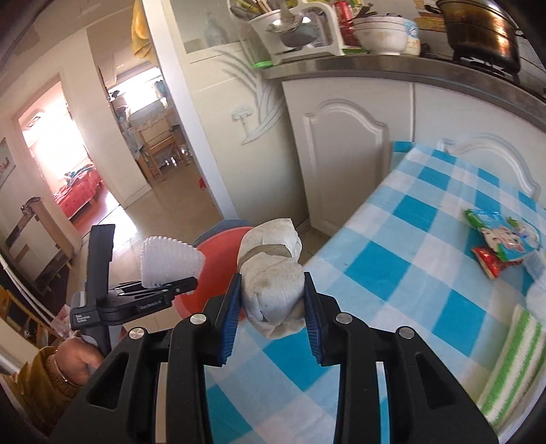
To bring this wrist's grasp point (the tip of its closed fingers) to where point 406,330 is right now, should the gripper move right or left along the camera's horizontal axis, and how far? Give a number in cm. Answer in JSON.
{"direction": "right", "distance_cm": 4.8}

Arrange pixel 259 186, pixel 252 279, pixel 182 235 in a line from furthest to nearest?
pixel 182 235 → pixel 259 186 → pixel 252 279

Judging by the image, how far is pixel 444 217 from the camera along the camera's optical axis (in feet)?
0.71

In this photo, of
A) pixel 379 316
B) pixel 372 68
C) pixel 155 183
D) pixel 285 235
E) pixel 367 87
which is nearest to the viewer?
pixel 285 235

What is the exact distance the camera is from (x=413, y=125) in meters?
0.35

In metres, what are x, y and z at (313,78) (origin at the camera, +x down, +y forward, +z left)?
(-0.402, 0.466, -0.105)

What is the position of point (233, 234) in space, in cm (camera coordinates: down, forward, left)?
(1.7, 42.8, 8.4)

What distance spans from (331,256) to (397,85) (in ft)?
1.31

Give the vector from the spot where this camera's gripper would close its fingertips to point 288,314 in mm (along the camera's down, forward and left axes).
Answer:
(8, -29, -6)

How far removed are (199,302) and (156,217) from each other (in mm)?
1581

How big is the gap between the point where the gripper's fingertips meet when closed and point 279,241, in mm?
28

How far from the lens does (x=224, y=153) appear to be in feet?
2.10

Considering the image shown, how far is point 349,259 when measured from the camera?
0.22 metres

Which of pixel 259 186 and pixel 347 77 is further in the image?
pixel 259 186

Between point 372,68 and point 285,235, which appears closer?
point 285,235

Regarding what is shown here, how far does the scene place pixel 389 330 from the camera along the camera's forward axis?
0.497 ft

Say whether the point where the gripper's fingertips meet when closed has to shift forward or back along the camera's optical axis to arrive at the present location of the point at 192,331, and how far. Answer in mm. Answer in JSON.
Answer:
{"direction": "back", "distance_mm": 63}

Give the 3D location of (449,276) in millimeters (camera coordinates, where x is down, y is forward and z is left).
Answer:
(55, 164, -190)

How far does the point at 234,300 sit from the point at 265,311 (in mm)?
16

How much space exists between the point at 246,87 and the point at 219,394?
75.1cm

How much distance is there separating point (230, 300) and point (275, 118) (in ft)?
2.41

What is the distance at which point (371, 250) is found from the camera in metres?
0.22

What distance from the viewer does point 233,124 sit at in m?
0.61

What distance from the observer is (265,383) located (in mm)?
144

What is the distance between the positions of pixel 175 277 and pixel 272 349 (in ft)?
0.52

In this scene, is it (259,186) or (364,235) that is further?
(259,186)

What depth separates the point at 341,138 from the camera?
0.54 m
